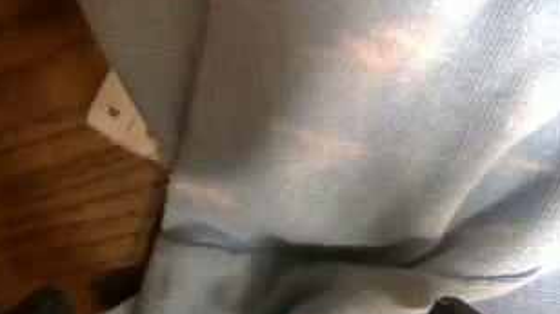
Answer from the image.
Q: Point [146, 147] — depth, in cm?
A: Approx. 12.7 cm.
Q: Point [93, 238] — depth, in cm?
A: Approx. 13.7 cm.
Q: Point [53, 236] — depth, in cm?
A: Approx. 13.7 cm.
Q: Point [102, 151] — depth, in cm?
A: Approx. 12.8 cm.
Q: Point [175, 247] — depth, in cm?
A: Approx. 13.5 cm.
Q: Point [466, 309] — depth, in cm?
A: Approx. 8.9 cm.
